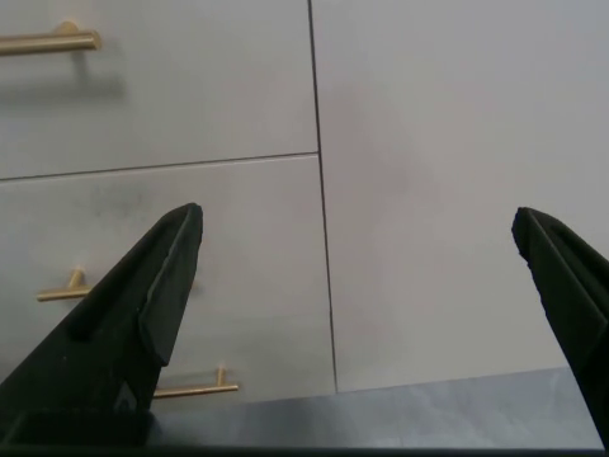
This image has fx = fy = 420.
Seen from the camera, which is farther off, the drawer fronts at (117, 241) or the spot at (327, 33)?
the drawer fronts at (117, 241)

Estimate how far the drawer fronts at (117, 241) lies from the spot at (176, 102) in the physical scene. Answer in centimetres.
17.2 centimetres

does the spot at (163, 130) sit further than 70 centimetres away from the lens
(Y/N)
N

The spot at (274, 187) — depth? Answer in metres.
0.389 metres

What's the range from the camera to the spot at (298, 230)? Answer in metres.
0.434 metres

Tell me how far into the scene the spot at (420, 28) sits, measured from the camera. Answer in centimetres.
29.4 centimetres

